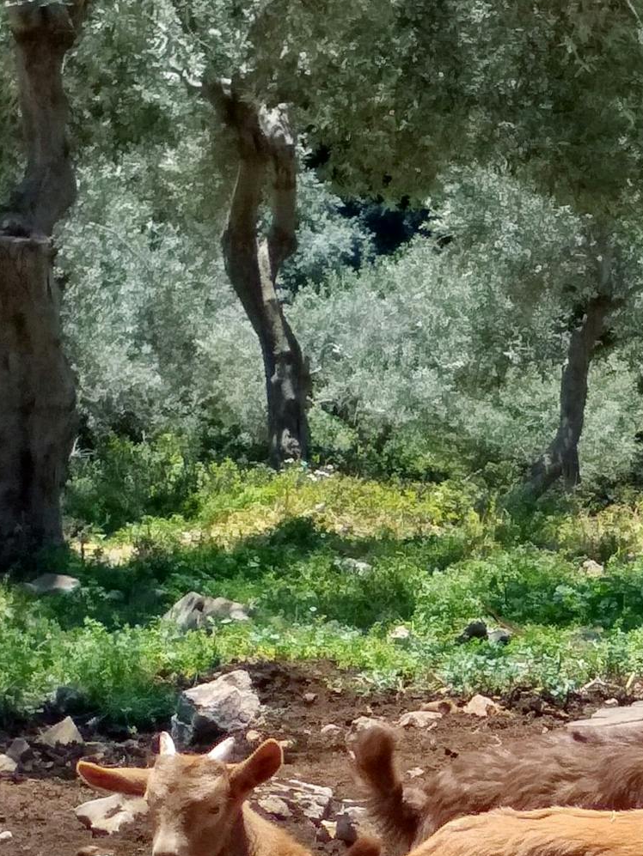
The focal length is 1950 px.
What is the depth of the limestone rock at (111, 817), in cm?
834.4
